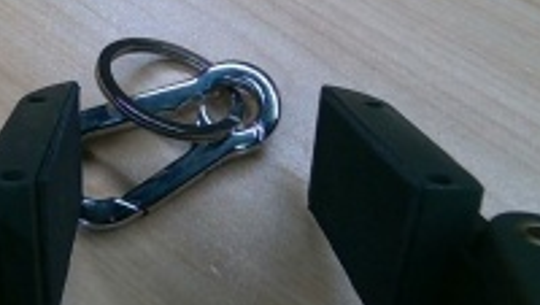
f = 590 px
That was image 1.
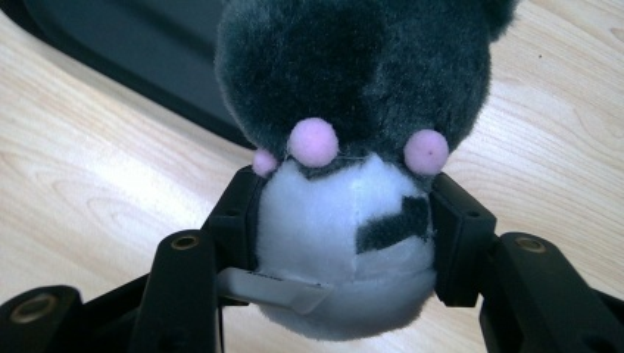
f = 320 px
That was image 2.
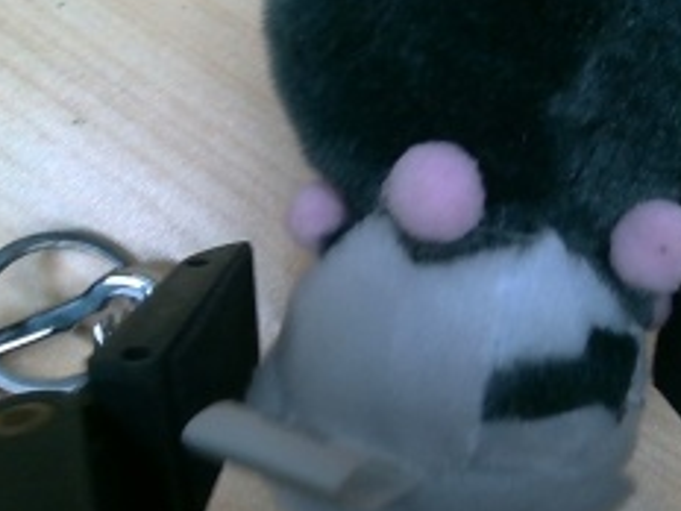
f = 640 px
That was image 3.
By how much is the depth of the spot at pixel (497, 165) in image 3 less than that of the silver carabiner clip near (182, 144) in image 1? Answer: 4.5 centimeters
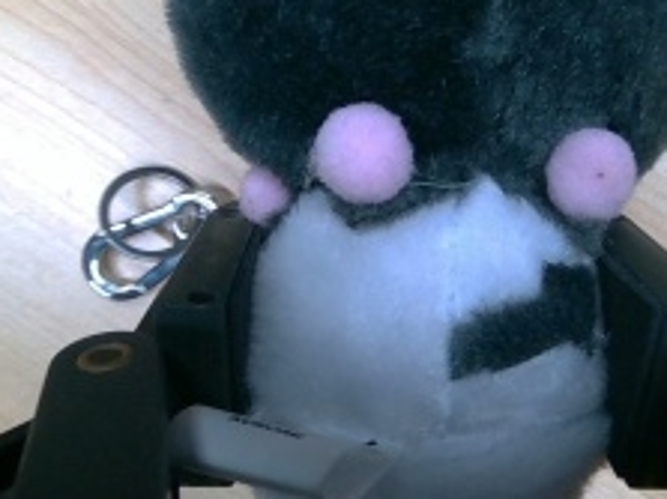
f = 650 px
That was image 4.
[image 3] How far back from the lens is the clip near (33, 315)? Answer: 12.7 centimeters
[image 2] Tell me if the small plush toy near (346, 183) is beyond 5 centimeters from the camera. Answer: Yes
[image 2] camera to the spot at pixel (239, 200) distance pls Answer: 8.2 centimeters
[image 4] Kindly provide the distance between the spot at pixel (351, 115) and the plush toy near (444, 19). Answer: 1.5 centimeters
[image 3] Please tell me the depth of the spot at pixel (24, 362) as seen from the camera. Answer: 13.1 centimeters
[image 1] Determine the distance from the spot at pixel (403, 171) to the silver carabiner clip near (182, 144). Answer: 5.3 centimeters
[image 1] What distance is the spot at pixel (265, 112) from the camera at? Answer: 11.8 centimeters
